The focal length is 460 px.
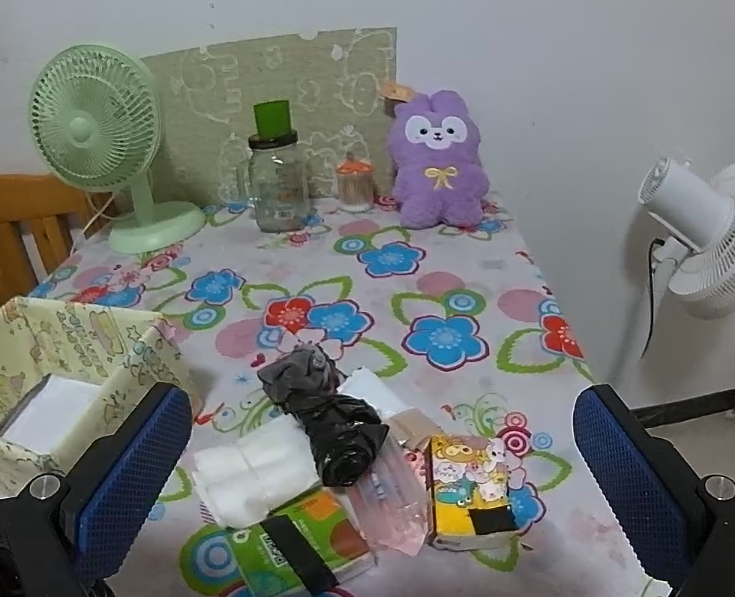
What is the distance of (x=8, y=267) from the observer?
0.858 metres

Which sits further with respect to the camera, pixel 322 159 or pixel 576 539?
pixel 322 159

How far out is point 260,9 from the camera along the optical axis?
2.022ft

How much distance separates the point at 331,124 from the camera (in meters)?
0.719

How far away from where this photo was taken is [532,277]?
1.687ft

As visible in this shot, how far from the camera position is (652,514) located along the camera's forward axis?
0.227 ft

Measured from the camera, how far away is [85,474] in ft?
0.239

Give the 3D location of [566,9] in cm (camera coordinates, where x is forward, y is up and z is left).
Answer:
(58.8, 46.1, -32.2)

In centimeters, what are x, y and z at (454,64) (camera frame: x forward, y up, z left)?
(65.6, 36.9, -13.8)

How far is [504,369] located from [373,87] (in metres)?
0.508

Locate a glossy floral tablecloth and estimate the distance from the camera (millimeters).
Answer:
(461,283), 518 millimeters

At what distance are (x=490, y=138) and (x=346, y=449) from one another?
2.011 ft

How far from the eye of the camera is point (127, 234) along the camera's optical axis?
0.666 meters

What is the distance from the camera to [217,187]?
784mm

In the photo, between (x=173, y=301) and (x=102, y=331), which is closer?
(x=102, y=331)

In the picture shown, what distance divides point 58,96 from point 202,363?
0.415 m

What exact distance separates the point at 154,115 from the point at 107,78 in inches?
3.34

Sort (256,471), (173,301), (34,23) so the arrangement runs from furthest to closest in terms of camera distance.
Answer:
(34,23), (173,301), (256,471)
